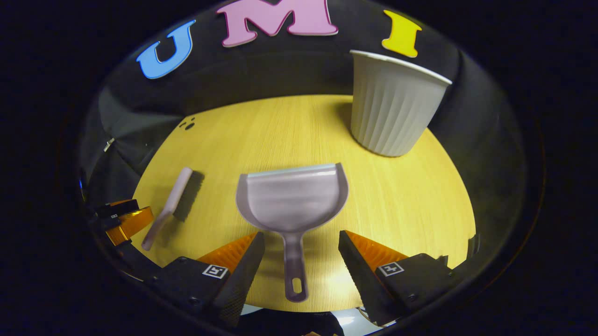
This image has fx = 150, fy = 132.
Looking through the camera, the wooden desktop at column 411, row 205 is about 0.200 m away.
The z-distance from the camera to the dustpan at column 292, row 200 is 0.225 m.
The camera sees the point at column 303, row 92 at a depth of 0.425 m.
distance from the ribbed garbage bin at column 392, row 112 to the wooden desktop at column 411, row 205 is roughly 0.177 m
